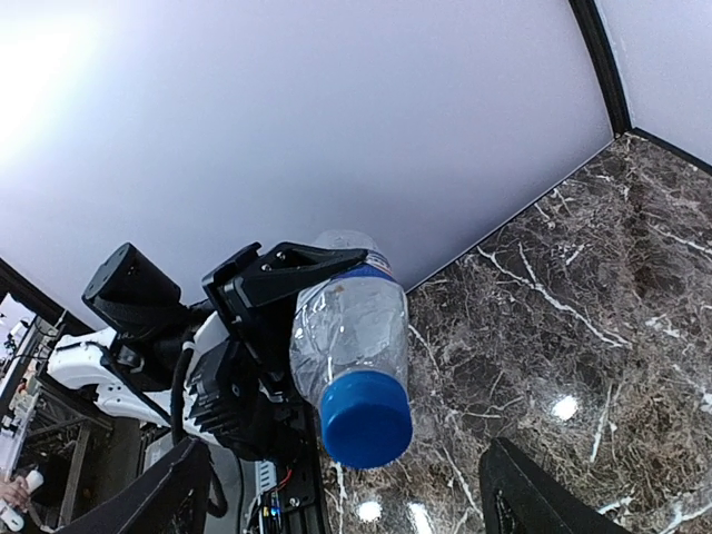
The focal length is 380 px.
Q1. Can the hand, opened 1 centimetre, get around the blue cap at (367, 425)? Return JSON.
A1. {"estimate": false}

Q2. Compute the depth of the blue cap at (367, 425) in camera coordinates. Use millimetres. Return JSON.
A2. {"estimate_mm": 116}

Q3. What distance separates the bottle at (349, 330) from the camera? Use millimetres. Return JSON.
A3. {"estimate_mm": 164}

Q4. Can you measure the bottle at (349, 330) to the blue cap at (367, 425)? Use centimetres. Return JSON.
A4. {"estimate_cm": 5.4}

